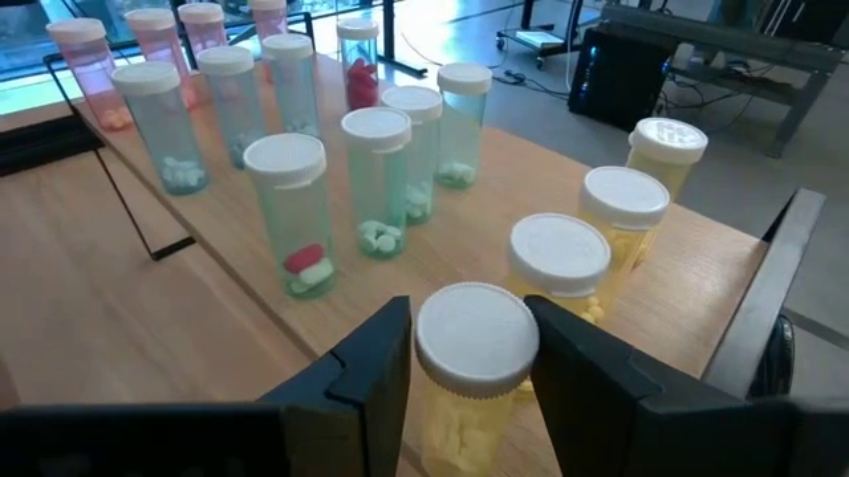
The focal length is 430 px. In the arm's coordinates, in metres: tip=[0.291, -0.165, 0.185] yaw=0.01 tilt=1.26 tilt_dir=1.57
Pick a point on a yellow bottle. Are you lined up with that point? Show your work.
Yellow bottle: pixel (476, 347)
Where the gripper would land, going straight down: (475, 311)
Error right in the picture ≈ -0.002 m
Error up in the picture ≈ -0.020 m
Picture right, in the arm's axes = (cos(yaw), sin(yaw)) = (cos(0.01), sin(0.01)) = (1.000, 0.010)
Picture up, in the arm's axes = (-sin(yaw), cos(yaw)) = (-0.010, 1.000)
Move = error right × picture right + error up × picture up = -0.002 × (1.000, 0.010) + (-0.020) × (-0.010, 1.000) = (-0.002, -0.020) m
Goal = tip + move = (0.291, -0.165) + (-0.002, -0.020) = (0.289, -0.185) m
Distance to move = √((-0.002)² + (-0.020)²) = 0.02010 m
Lined up (within 0.02 m)? 0.02010 ≥ 0.02, so no
